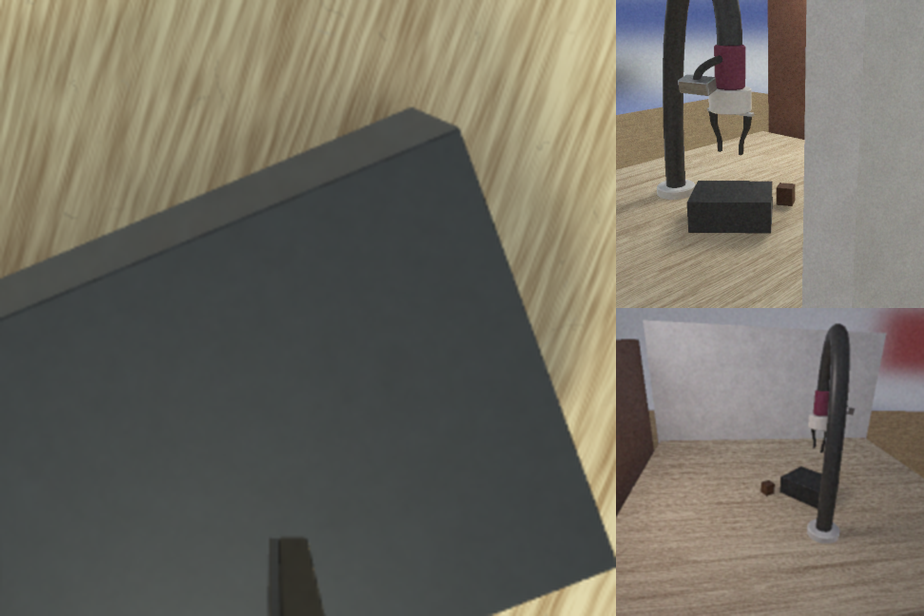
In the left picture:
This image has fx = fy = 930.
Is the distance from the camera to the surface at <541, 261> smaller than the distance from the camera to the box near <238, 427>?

no

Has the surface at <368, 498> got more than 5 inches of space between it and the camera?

yes

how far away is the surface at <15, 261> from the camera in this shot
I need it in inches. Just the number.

11.2

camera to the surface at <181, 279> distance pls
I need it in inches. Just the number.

8.8

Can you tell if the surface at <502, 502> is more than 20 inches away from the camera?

no

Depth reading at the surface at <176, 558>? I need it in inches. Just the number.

9.6

